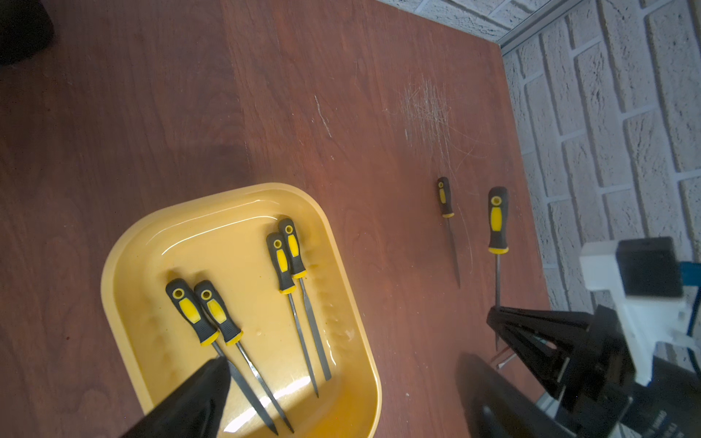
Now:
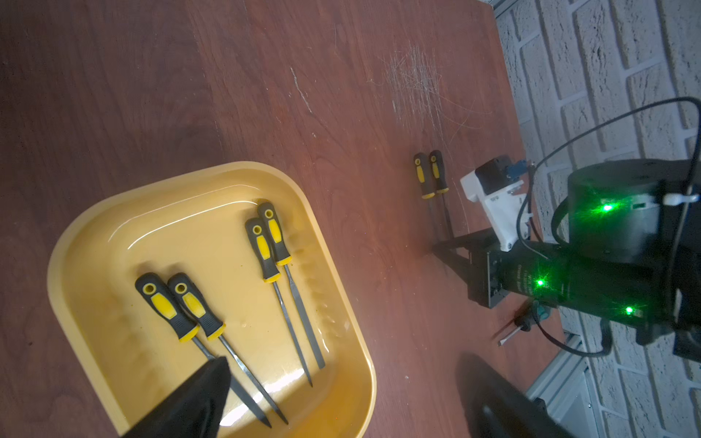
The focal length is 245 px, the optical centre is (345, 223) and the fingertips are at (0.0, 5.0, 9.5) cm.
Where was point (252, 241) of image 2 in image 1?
[272, 254]
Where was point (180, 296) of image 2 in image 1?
[205, 302]
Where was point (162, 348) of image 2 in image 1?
[184, 351]
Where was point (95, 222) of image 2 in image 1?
[141, 233]
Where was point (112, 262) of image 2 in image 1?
[146, 266]
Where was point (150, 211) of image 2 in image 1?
[184, 222]
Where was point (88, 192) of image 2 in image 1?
[130, 201]
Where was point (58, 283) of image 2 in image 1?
[110, 285]
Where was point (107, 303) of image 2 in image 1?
[140, 304]
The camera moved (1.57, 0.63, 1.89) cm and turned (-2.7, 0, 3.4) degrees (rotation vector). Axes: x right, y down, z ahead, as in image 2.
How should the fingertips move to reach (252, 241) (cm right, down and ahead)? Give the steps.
Match in image 1: (272, 254)
Lens distortion: small
With the camera's turn undone = (272, 254) rotated by (2.7, 0, -3.4) degrees = (274, 247)
Shift in x = 274 - 252 = 22 px
Pixels from centre = 274 - 345 = -71 px
Depth = (focal length * move right - pixels from centre * move ahead) / shift = (245 * 1.57 - (-71) * 1.89) / 22 = (384.65 - (-134.19)) / 22 = 518.84 / 22 = 23.6 cm
Right of the camera = (x - centre x) * depth / focal length = (252 - 345) * 23.6 / 245 = -9.0 cm
Down from the camera = (y - centre y) * depth / focal length = (241 - 223) * 23.6 / 245 = 1.7 cm
Offset = (right, down, depth) - fingertips = (-9.0, 1.7, 23.6) - (0.0, 5.0, 9.5) = (-9.0, -3.3, 14.1) cm
Between the fingers? no
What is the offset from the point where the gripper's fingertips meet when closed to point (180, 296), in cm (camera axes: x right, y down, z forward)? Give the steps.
Match in image 1: (205, 302)
Lens distortion: small
With the camera's turn undone = (205, 302) rotated by (2.7, 0, -3.4) degrees = (212, 297)
Shift in x = 212 - 180 = 32 px
Pixels from centre = 212 - 345 = -133 px
Depth = (focal length * move right - pixels from centre * move ahead) / shift = (245 * 1.57 - (-133) * 1.89) / 32 = (384.65 - (-251.37)) / 32 = 636.02 / 32 = 19.9 cm
Right of the camera ~ -13.4 cm
Down from the camera ~ 5.5 cm
Offset = (right, down, depth) - fingertips = (-13.4, 5.5, 19.9) - (0.0, 5.0, 9.5) = (-13.4, 0.5, 10.4) cm
Between the fingers? no
